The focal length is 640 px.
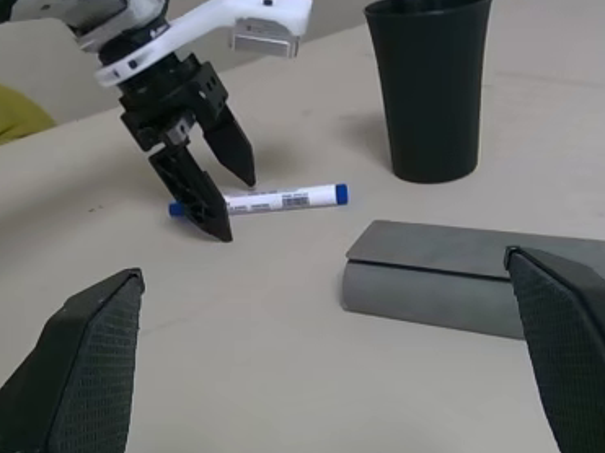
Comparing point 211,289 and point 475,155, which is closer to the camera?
point 211,289

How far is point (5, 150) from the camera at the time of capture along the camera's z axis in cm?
66.4

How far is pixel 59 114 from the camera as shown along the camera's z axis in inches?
42.46

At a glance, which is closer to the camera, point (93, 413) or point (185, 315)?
point (93, 413)

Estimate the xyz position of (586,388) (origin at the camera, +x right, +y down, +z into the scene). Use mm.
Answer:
(42, 24, 95)

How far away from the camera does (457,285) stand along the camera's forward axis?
0.30 metres

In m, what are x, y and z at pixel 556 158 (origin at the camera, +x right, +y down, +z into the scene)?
(0.176, -0.047, 0.450)

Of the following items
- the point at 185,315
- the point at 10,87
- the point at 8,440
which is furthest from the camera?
the point at 10,87

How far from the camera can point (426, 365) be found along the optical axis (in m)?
0.28

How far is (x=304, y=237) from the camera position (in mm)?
407

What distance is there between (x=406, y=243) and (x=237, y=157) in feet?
0.60

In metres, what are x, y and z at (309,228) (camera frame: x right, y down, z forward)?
(0.004, 0.002, 0.416)

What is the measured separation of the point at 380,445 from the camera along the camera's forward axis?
0.24 meters

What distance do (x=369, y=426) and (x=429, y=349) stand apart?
0.05m

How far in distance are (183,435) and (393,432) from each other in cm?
8.6

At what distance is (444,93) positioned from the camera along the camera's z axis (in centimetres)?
42.5

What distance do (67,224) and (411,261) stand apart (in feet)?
0.93

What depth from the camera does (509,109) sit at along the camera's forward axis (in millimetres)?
548

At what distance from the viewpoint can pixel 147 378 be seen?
0.30 m

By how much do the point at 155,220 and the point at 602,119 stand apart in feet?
1.14

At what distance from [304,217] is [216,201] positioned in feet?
0.20

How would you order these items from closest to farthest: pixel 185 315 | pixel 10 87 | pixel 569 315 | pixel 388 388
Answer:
pixel 569 315
pixel 388 388
pixel 185 315
pixel 10 87

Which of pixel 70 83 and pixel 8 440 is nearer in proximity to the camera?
pixel 8 440
